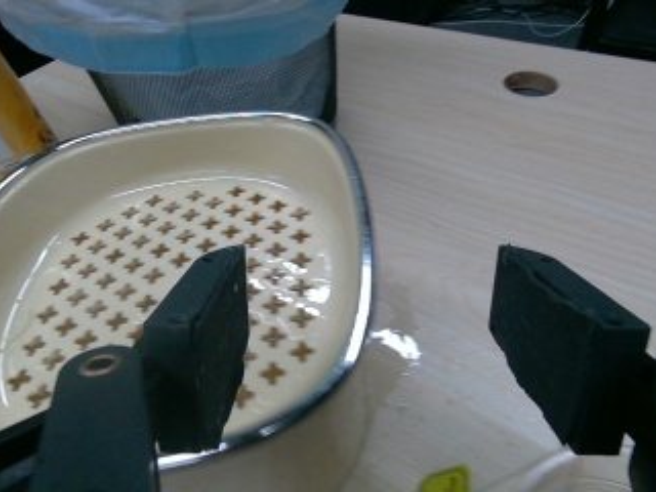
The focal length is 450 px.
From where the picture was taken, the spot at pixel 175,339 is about 3 in away.
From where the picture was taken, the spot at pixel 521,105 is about 16 in away.
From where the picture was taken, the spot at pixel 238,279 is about 4 in away.
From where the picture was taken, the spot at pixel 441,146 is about 15 in away.
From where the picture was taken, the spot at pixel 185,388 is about 3 in away.
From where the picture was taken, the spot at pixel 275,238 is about 7 in away.
